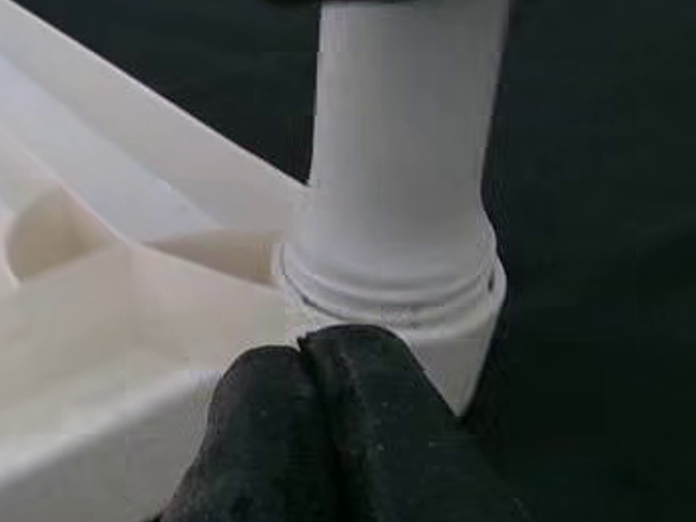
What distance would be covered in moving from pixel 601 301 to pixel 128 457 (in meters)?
0.138

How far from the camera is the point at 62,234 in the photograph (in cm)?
17.8

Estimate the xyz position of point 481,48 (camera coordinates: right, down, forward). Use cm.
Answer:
(2.1, -3.4, 13.6)

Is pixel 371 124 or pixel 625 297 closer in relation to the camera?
pixel 371 124

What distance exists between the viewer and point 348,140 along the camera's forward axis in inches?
5.69

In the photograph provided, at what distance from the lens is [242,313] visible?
0.500 feet

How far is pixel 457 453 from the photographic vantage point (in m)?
0.072

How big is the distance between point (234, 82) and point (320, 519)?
284 millimetres

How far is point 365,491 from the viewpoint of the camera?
66mm

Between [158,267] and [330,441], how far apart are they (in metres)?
0.088

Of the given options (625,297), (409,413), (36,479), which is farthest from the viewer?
(625,297)

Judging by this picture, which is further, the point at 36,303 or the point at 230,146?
the point at 230,146

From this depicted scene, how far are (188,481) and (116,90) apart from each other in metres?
0.206

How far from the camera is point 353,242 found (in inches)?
5.97

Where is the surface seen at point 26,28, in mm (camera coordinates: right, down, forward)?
(-121, -88, 298)

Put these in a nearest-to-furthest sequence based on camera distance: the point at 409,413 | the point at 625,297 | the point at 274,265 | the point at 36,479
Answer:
the point at 409,413 → the point at 36,479 → the point at 274,265 → the point at 625,297

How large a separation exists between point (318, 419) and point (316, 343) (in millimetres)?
17

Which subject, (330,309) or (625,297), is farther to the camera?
(625,297)

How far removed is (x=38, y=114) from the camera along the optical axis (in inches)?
10.85

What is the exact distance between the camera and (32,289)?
142 mm

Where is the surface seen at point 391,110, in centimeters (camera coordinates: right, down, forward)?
(0.7, -2.5, 13.8)

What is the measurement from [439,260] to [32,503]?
0.269ft

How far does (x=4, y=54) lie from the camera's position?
314 mm
